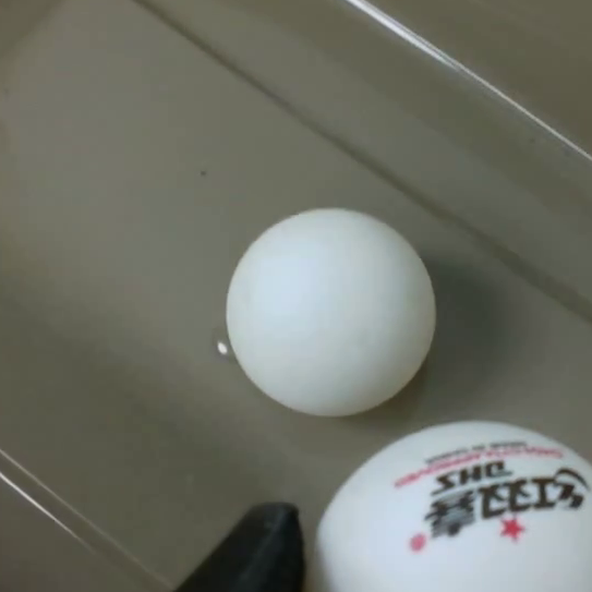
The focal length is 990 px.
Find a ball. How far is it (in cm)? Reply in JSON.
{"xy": [330, 294], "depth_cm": 17.0}
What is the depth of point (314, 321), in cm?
17.0
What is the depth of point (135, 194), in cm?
21.5
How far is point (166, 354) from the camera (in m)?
0.203
